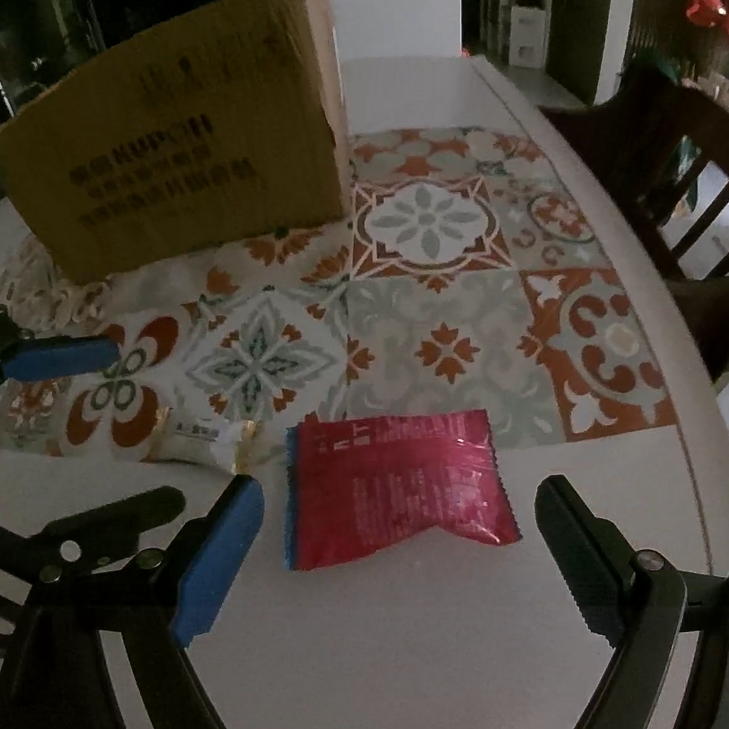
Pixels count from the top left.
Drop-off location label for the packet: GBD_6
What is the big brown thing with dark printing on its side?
It is a cardboard box.

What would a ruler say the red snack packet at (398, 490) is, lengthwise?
Judging from the image, the red snack packet at (398, 490) is about 7.6 centimeters long.

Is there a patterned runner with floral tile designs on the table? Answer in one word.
Yes

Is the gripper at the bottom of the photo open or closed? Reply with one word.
Open

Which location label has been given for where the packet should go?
The packet should go to the location labelled GBD_6.

